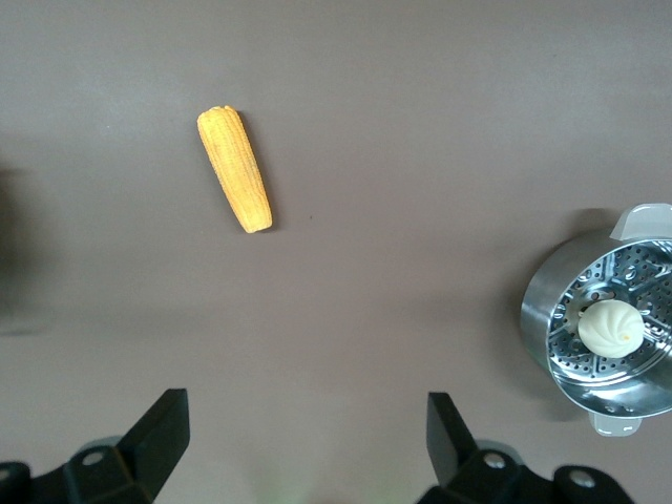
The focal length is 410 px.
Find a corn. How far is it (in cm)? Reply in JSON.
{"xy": [225, 141], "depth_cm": 47.3}
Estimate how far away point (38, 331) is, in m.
0.580
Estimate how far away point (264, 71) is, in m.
0.495
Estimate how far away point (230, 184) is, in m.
0.486
